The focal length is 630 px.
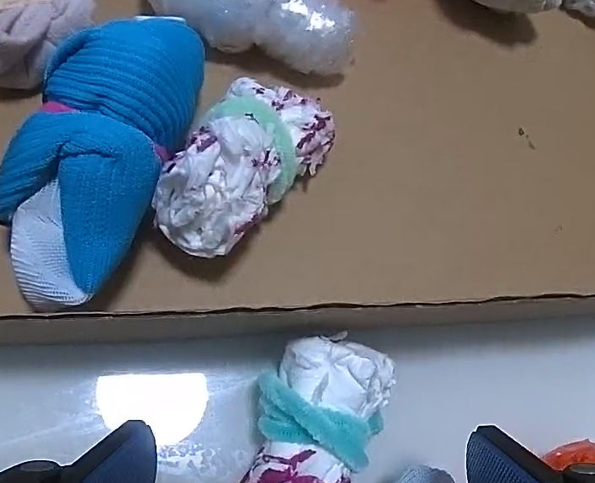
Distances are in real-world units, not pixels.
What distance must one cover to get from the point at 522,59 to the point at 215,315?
188mm

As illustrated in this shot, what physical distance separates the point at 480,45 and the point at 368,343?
0.141m

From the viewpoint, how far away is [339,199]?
211 mm

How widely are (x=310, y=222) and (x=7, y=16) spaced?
0.401ft

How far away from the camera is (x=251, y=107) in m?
0.184

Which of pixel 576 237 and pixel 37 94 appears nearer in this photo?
pixel 37 94

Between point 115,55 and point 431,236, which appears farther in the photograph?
point 431,236

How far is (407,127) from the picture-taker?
0.228 metres

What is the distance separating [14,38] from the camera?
177 mm

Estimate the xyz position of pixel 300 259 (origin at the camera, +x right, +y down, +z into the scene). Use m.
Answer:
(0.001, 0.006, 0.200)

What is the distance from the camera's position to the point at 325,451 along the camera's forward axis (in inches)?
6.28

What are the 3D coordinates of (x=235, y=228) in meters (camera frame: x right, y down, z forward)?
(-0.017, -0.004, 0.170)

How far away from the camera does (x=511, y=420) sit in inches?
8.09

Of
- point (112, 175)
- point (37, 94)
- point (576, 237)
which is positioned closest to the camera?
point (112, 175)

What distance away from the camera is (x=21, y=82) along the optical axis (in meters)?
0.192

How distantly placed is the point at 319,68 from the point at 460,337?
10.6cm

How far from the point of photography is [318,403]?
16.2 centimetres

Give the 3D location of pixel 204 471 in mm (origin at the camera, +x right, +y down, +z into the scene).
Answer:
(-29, 69, 178)

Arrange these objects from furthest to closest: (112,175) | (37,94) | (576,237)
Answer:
(576,237)
(37,94)
(112,175)

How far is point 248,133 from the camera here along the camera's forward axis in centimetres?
16.9

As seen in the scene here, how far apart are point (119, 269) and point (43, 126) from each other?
5.2 cm

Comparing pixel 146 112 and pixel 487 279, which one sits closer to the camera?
pixel 146 112

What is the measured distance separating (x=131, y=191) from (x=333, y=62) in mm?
92
